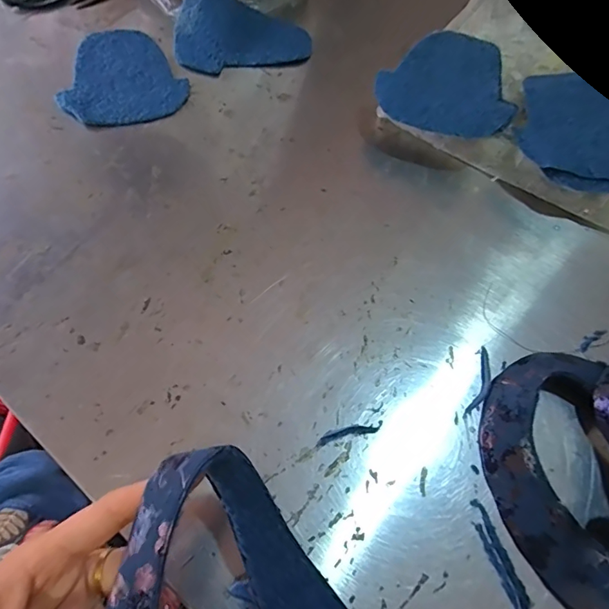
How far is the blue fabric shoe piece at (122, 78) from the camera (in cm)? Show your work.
Endpoints: (55, 96), (189, 96)
Actual span ≈ 14.2 cm
Span in the image = 189 − 55 = 134 px
Focal length ≈ 450 px
Depth = focal length × actual span / span in the image = 450 × 14.2 / 134 = 47.7 cm
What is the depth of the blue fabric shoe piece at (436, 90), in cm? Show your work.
Endpoints: (379, 106), (516, 106)
Actual span ≈ 13.4 cm
Span in the image = 516 − 379 = 137 px
Depth = focal length × actual span / span in the image = 450 × 13.4 / 137 = 44.0 cm
